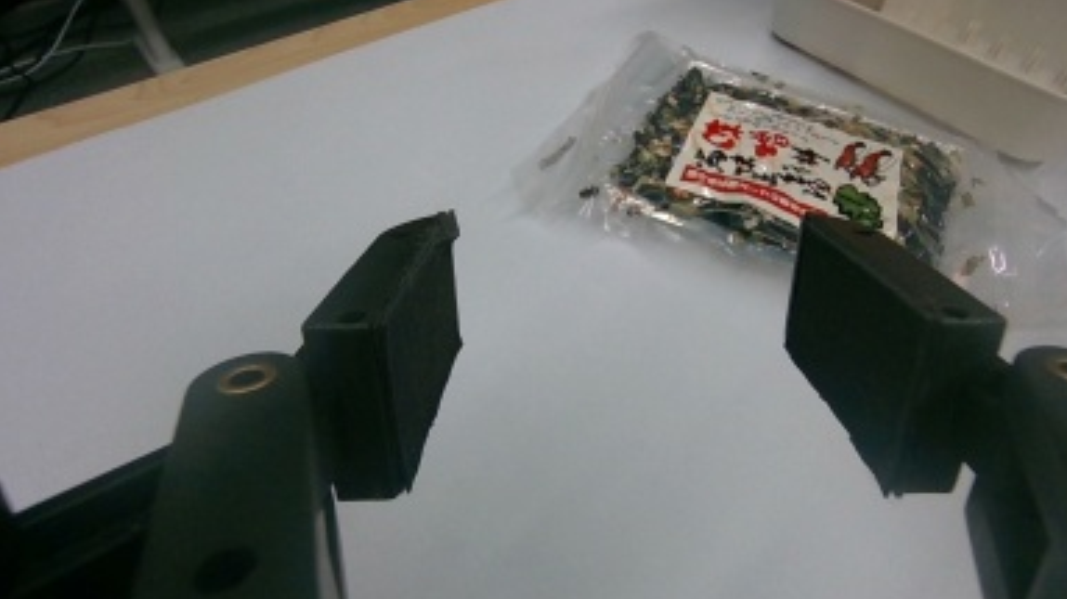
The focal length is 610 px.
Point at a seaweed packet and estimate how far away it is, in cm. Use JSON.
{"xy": [709, 154], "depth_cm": 33.5}
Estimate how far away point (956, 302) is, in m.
0.078
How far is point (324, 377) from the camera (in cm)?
7.5
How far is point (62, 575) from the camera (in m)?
0.059
